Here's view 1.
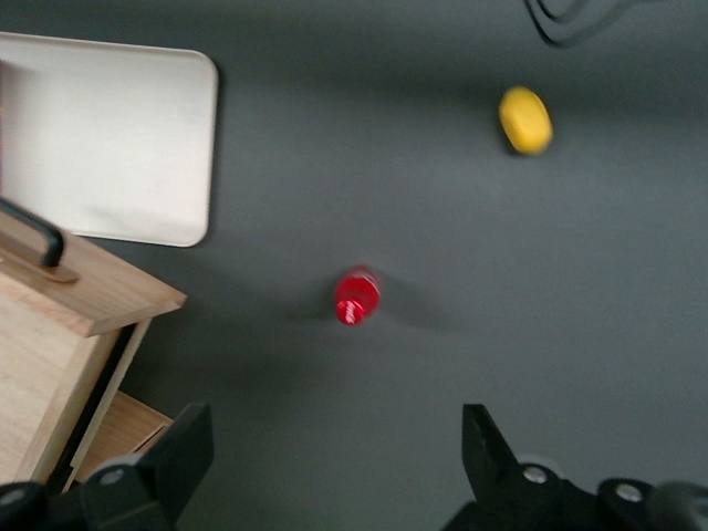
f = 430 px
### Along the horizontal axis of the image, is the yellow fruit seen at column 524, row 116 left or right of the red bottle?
right

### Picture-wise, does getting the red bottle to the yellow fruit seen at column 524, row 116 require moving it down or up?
up

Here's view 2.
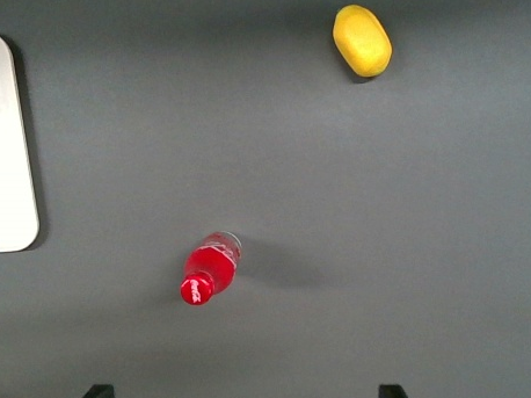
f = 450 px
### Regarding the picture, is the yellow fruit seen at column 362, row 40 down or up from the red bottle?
up

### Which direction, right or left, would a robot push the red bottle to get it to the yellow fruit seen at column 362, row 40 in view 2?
right

